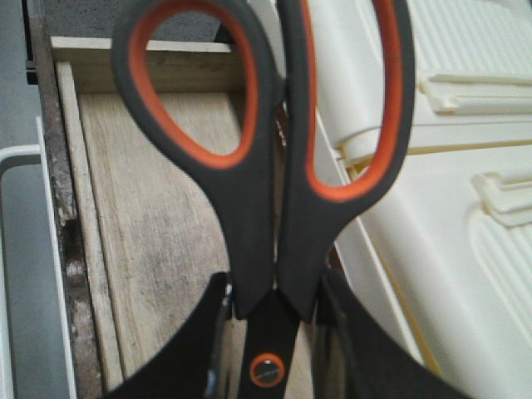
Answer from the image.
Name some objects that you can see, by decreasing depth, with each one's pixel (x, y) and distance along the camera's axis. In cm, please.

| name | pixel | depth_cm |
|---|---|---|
| wooden box | [140, 243] | 27.9 |
| white plastic container | [452, 237] | 18.9 |

